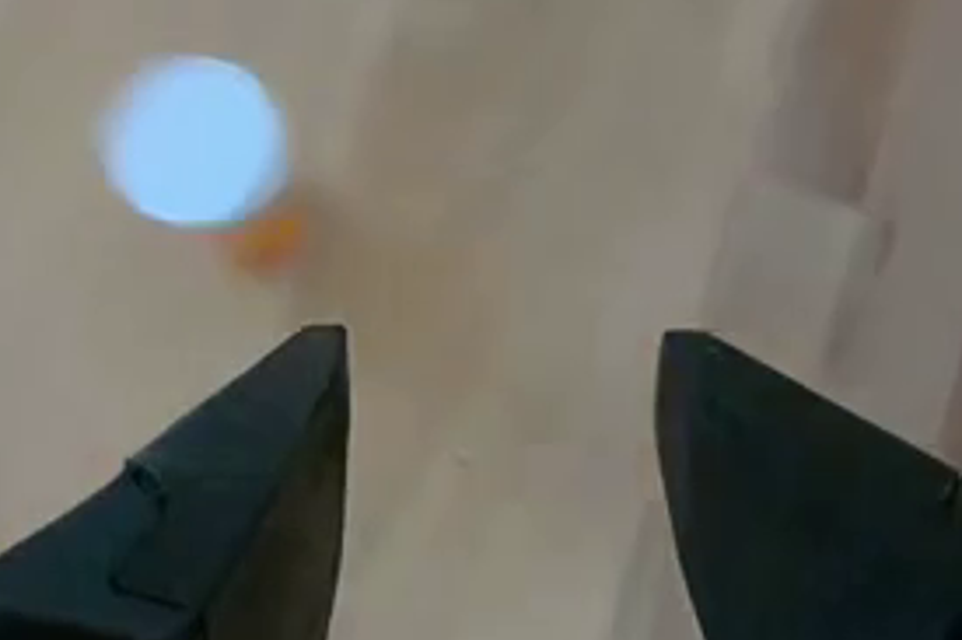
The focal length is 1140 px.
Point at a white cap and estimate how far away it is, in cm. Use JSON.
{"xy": [190, 131], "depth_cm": 17.2}
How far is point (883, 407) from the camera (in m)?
0.369
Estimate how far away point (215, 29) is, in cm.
23.9
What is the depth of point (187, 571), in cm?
6.1
